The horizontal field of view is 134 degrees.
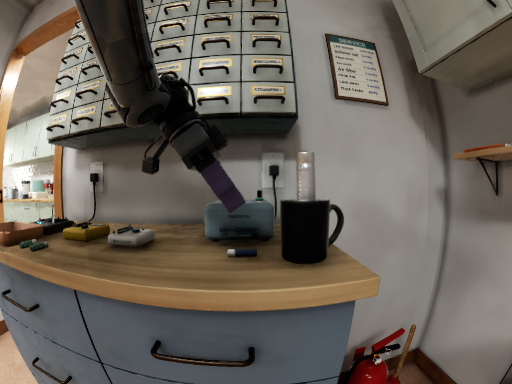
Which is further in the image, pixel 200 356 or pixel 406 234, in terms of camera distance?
pixel 406 234

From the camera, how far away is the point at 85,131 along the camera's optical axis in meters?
0.512

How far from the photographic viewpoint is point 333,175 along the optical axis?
0.709 m

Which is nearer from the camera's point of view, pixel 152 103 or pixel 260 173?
pixel 152 103

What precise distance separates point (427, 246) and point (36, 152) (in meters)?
4.480

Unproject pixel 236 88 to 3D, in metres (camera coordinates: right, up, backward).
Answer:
(-0.049, 0.262, -0.512)

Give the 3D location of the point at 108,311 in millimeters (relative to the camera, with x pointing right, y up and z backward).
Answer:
(-228, -184, -250)

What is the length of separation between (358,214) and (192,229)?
55.5cm

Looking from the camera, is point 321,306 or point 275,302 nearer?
point 275,302

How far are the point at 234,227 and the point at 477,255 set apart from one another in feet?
3.076

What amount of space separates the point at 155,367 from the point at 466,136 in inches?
47.12

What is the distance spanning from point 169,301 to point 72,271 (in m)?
0.167

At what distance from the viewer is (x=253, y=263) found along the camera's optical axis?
0.326m

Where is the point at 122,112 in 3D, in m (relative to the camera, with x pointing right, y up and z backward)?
(-0.168, 0.100, -0.228)

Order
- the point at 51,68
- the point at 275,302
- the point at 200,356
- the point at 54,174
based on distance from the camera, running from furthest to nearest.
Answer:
the point at 51,68, the point at 54,174, the point at 200,356, the point at 275,302

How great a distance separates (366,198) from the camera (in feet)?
2.342

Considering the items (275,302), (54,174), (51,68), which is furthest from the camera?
(51,68)

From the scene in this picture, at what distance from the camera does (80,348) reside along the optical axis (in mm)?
249

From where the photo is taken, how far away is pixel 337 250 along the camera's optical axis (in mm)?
370

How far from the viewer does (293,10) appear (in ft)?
2.268

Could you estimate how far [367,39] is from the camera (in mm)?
702

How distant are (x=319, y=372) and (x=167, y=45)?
83.7cm

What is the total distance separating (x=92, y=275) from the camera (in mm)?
232
